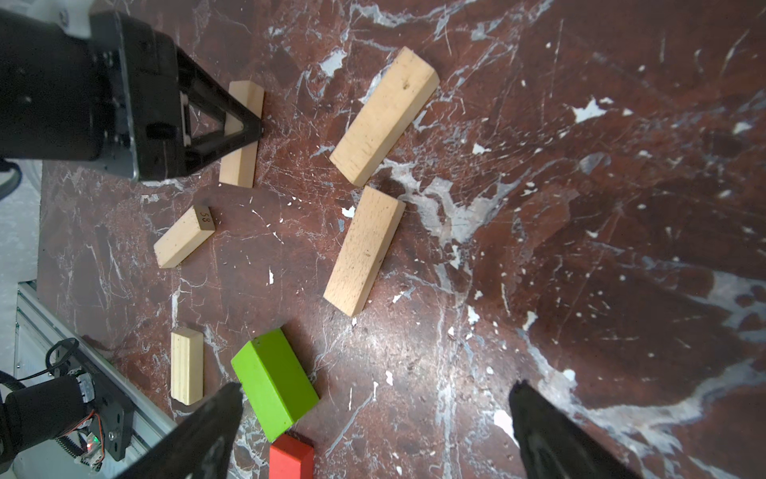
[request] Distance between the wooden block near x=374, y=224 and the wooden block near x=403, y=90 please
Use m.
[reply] Approximately 0.074 meters.
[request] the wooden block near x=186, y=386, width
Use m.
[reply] Approximately 0.031 meters.
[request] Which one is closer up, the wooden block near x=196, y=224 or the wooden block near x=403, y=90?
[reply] The wooden block near x=403, y=90.
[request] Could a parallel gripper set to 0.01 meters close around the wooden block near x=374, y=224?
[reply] No.
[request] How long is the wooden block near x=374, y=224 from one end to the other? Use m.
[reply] Approximately 0.075 meters.
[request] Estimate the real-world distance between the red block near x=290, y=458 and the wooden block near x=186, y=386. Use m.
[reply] Approximately 0.129 meters.
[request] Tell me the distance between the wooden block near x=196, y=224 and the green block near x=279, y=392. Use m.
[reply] Approximately 0.155 meters.
